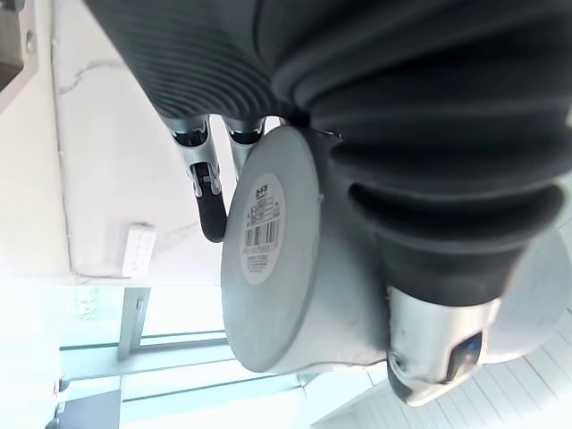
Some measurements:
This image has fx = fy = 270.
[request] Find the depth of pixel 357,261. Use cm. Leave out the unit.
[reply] 7.5
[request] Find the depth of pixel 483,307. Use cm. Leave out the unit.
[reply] 6.7
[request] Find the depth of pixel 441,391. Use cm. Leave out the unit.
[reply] 8.6
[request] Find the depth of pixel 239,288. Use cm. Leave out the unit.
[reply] 10.8
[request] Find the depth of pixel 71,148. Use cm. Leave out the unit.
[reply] 54.4
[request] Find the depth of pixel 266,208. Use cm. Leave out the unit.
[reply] 10.0
